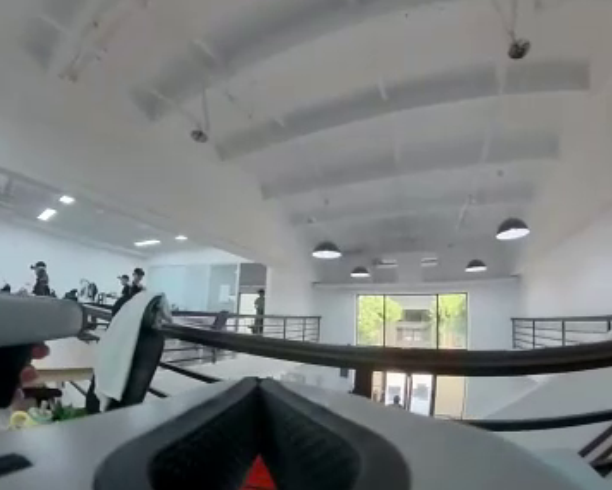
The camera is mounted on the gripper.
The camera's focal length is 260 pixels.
**Which is at a greater distance from the camera, the spot at pixel <451, 165> or the spot at pixel <478, 207>?**
The spot at pixel <478, 207>

**How distant is the spot at pixel <451, 165> from the spot at pixel <478, 207>?**
Roughly 1.65 m

**Find the distance between the spot at pixel <354, 105> and the camera.**
Roughly 3.39 m

**Compute the depth of the spot at pixel <387, 379> in camera coordinates.**
Roughly 7.25 m

**i need the depth for the spot at pixel <140, 198>**
Roughly 3.14 m

**In this picture, how far from the camera is the spot at pixel <30, 232>?**
Roughly 4.46 m

**What's the range from the camera to the spot at pixel <459, 229>?**
Roughly 6.10 m

**How far off is the spot at pixel <354, 105> from the spot at pixel <140, 198>?**
Roughly 3.24 m

